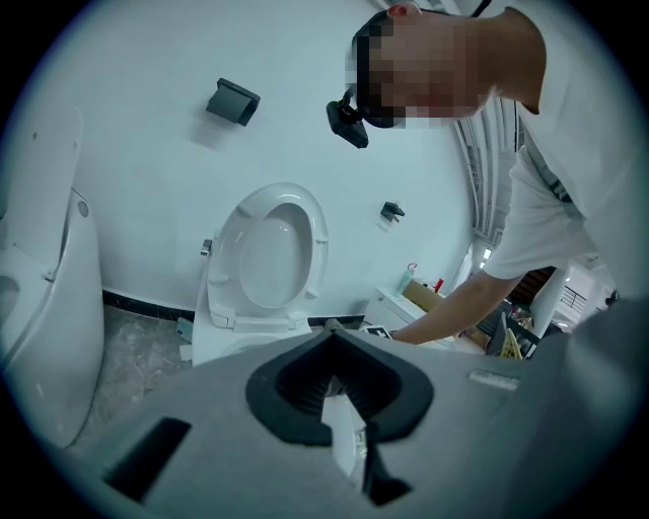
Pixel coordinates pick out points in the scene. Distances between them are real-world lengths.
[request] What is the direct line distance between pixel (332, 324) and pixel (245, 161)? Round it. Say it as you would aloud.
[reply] One hundred twenty-one centimetres
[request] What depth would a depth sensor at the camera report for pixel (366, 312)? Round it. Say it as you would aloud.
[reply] One hundred eighteen centimetres
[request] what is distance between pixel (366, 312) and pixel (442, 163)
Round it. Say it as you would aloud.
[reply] One hundred seventy-one centimetres
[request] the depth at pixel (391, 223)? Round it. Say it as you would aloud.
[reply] One hundred nineteen centimetres
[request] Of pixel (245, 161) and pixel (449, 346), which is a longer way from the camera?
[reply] Pixel (449, 346)
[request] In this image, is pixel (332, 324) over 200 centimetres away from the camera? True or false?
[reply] False
